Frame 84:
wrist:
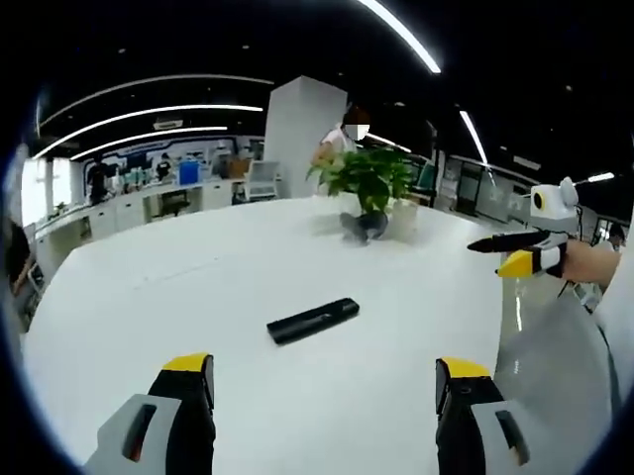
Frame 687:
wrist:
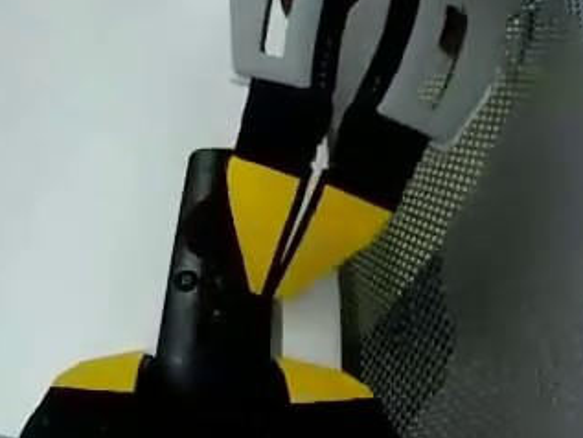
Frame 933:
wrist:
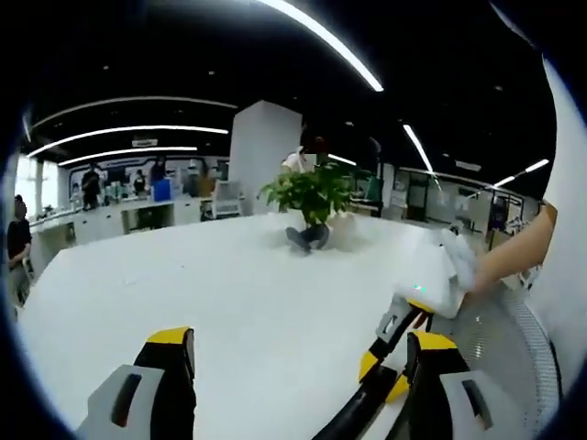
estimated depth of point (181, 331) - 0.088 m
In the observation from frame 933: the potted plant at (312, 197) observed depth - 0.730 m
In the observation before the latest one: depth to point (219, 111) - 0.217 m
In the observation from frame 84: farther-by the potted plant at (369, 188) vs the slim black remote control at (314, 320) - 0.366 m
